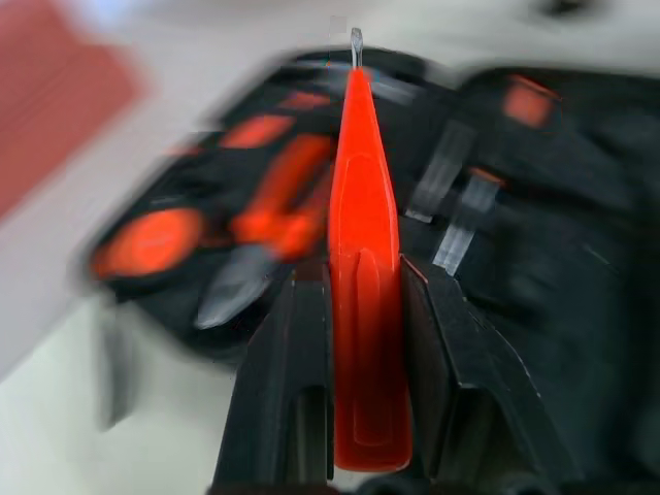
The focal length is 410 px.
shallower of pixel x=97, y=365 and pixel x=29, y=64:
pixel x=97, y=365
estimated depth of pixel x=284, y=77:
0.305 m
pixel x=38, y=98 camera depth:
0.313 m
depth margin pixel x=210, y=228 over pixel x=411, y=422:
0.138 m
